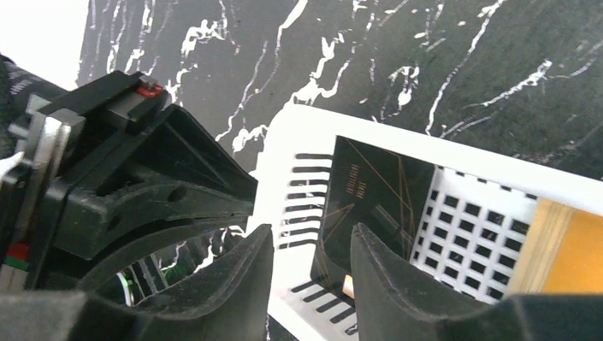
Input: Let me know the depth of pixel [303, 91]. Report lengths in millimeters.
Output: 223 mm
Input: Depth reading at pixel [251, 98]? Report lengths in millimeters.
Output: 259 mm
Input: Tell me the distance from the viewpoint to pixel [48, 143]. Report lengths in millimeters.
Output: 111 mm
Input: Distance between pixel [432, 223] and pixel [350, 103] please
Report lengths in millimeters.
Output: 77 mm
